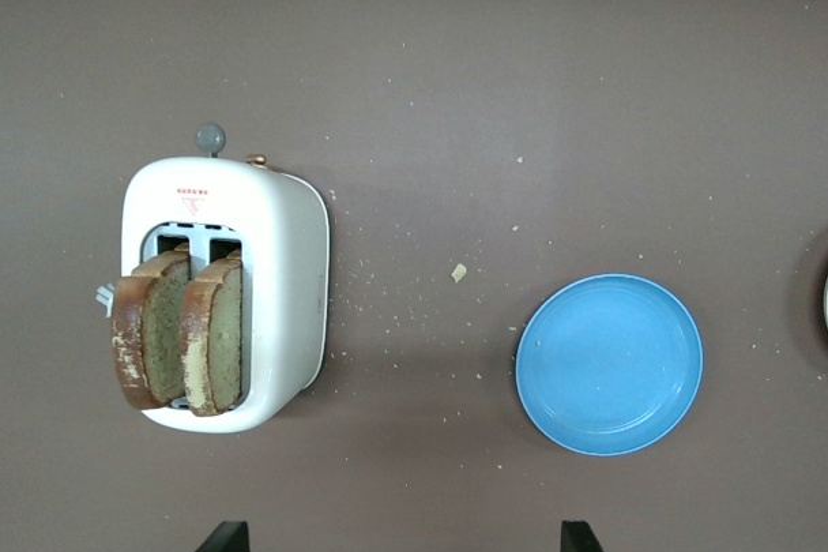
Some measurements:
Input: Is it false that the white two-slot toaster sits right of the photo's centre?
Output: yes
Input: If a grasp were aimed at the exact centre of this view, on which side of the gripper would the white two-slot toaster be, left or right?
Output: left
